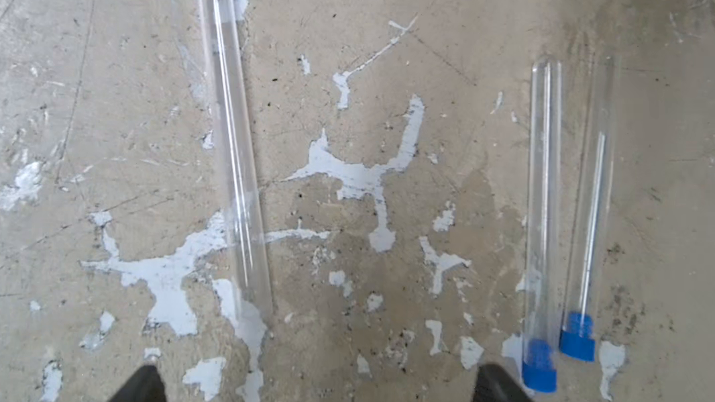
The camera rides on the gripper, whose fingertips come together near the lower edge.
Question: How far is the blue stopper at 540,375 from the end effector fingertips?
Answer: Estimated at 180 millimeters.

